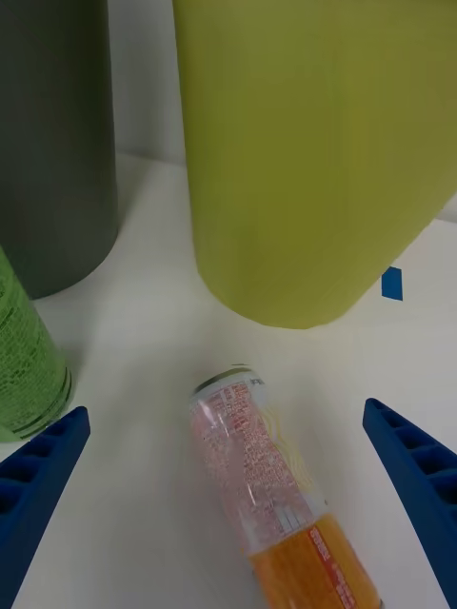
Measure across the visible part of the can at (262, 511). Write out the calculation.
Real size: about 4.7 cm
Opposite edges: (234, 527), (313, 483)
Size in pixels = sqrt((313 - 234)^2 + (527 - 483)^2) = 90 px
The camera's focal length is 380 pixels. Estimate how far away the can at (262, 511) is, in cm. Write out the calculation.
Depth = focal length * real size / size in pixels = 380 * 4.7 / 90 = 19.8 cm
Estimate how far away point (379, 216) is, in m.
0.191
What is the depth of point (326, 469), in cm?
24.0
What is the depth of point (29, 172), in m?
0.198
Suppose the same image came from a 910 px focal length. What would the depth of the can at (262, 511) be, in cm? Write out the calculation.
Depth = focal length * real size / size in pixels = 910 * 4.7 / 90 = 47.5 cm
